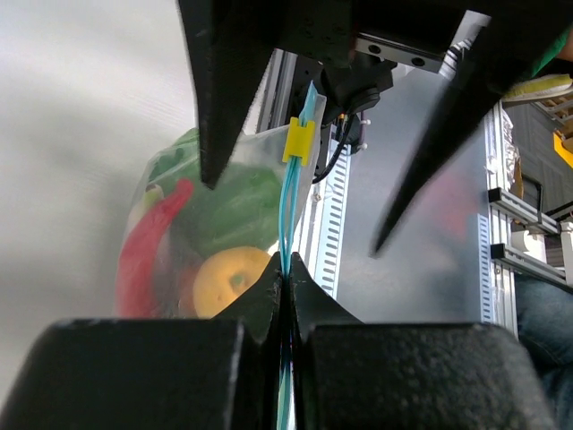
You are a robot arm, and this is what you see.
Prompt: Can you tell me which is farther away, the spot at column 346, row 317 or the spot at column 18, row 314? Tell me briefly.
Response: The spot at column 18, row 314 lies farther out.

Prompt: Can you tell me which is farther away, the spot at column 384, row 119 or the spot at column 299, row 276? Tell me briefly.
Response: The spot at column 384, row 119 lies farther out.

Prompt: Can you tell me which is farther away, the spot at column 119, row 132 or the spot at column 515, row 304? Tell me briefly.
Response: The spot at column 515, row 304 lies farther out.

Prompt: Need depth of the spot at column 493, row 154 from the camera. Tell me briefly.
Response: I'd estimate 78.1 cm.

